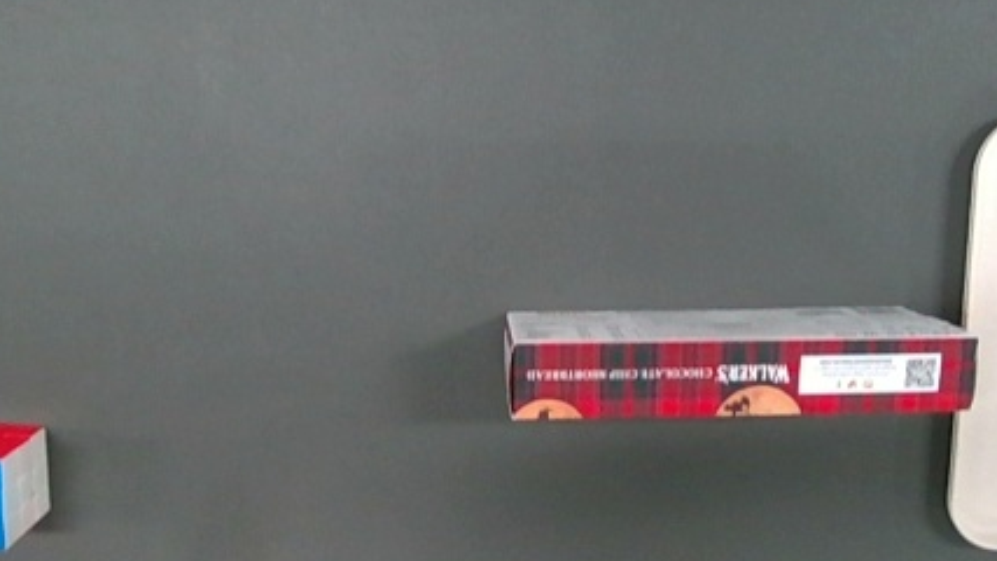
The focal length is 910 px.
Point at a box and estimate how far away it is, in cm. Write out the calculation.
Position in the image: (741, 365)
Edges: (505, 367), (975, 360)
Size in pixels = sqrt((975 - 505)^2 + (367 - 360)^2) = 470 px
Real size: about 23.8 cm
Distance from the camera = focal length * real size / size in pixels = 910 * 23.8 / 470 = 46.1 cm
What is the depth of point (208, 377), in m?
0.54
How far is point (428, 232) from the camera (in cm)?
52.0
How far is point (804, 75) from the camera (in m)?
0.50
